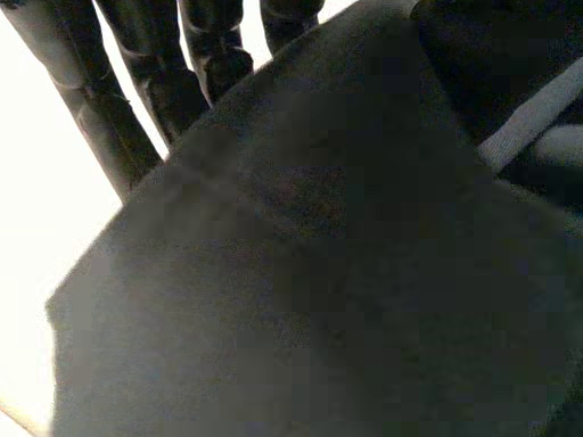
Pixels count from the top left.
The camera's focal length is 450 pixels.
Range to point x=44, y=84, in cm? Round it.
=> It's 54 cm away.
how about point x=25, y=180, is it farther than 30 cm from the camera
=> yes
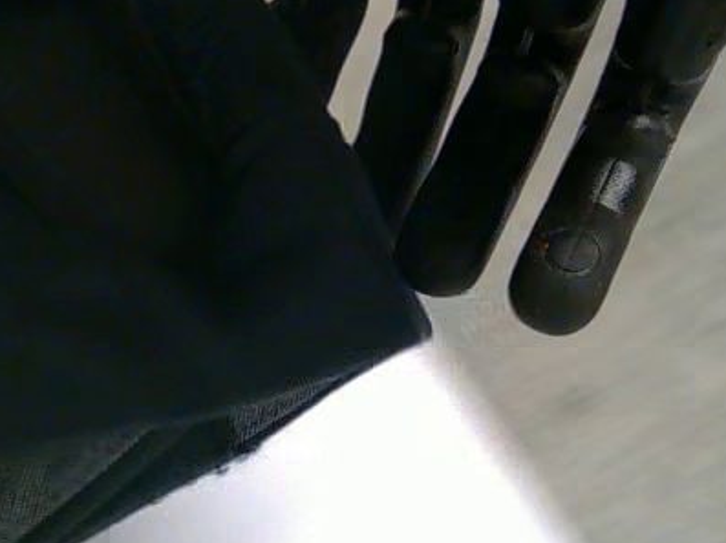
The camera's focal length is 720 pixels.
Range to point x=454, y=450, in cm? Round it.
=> It's 52 cm away.
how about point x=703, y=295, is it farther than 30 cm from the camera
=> yes
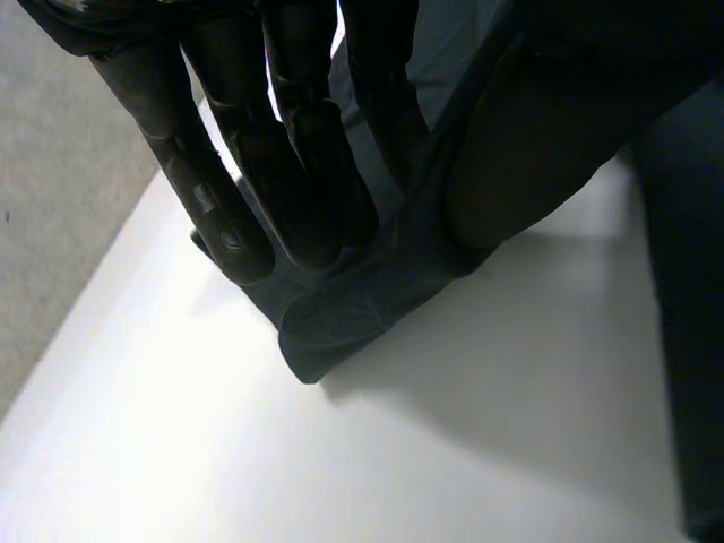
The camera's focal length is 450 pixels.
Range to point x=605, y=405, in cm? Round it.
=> It's 10 cm away.
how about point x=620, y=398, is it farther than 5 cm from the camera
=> yes
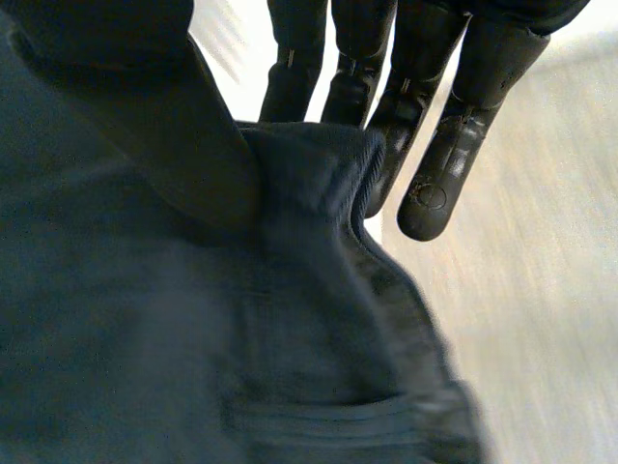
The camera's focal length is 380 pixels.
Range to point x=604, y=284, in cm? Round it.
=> It's 58 cm away.
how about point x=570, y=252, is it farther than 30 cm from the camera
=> yes
